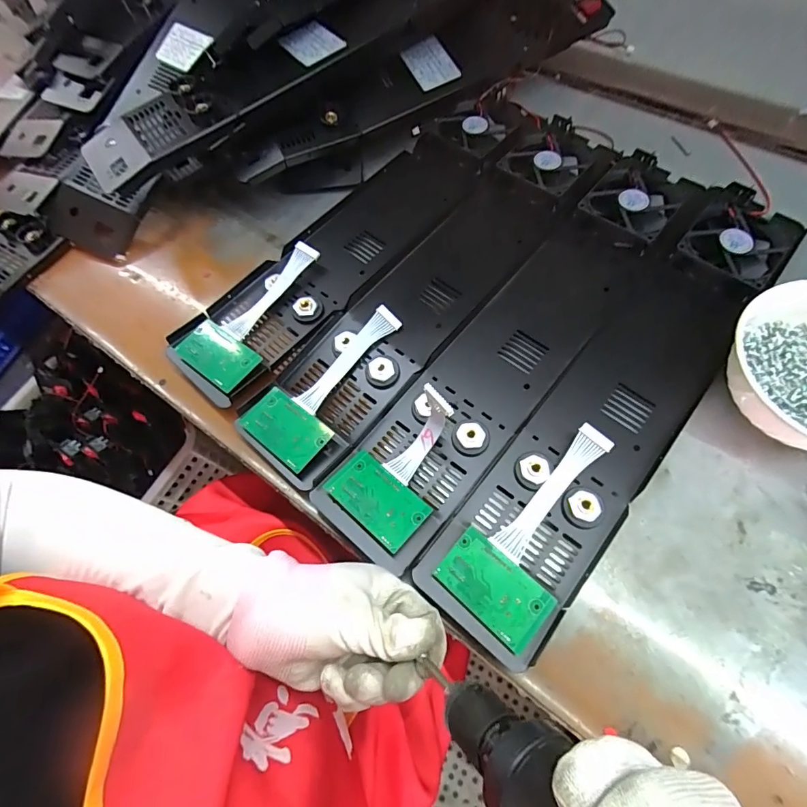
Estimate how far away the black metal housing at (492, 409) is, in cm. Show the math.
Edge pixels: (608, 227), (349, 541)
True span: about 35.8 cm
Span in pixels = sqrt((608 - 349)^2 + (541 - 227)^2) = 407 px
Focal length: about 420 px
Distance from the camera = focal length * true span / span in pixels = 420 * 35.8 / 407 = 36.9 cm
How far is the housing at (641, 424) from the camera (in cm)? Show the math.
Edge pixels: (725, 275), (461, 627)
True span: about 35.2 cm
Span in pixels = sqrt((725 - 461)^2 + (627 - 275)^2) = 440 px
Distance from the camera = focal length * true span / span in pixels = 420 * 35.2 / 440 = 33.6 cm
